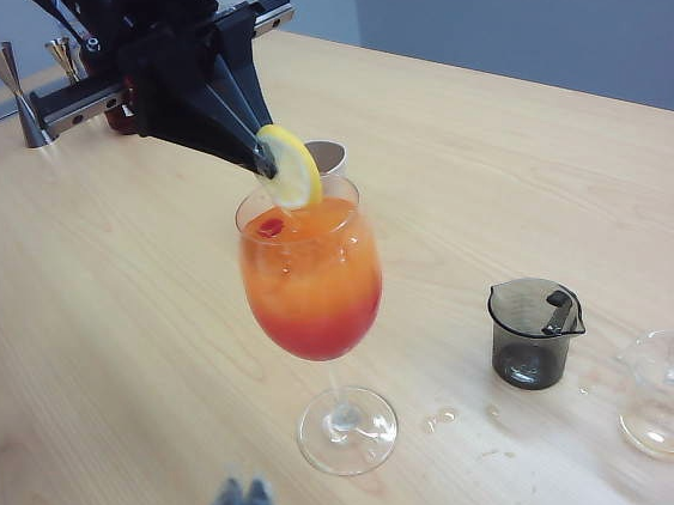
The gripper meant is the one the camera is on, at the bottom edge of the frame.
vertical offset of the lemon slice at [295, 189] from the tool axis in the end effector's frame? down by 3.0 centimeters
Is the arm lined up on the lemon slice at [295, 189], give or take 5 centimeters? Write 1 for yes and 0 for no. 1
